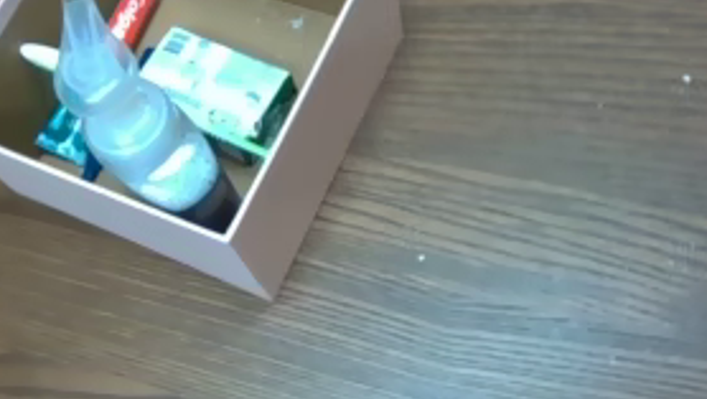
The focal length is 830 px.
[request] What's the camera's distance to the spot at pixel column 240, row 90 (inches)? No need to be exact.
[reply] around 19 in
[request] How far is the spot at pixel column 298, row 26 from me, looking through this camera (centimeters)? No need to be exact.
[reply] around 53 cm
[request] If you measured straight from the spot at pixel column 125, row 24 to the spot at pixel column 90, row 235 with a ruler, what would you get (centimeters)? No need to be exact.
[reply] around 14 cm
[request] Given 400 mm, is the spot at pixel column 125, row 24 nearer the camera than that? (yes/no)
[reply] no
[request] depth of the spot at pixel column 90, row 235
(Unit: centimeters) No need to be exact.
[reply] around 49 cm
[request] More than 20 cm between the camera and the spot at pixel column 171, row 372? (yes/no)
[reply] yes
